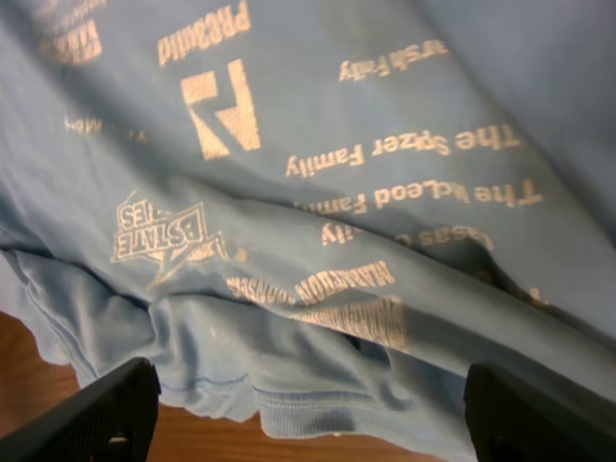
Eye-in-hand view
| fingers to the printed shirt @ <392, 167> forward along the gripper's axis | 0.098 metres |
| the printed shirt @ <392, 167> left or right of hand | right |
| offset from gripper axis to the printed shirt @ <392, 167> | right 0.034 metres, up 0.022 metres |
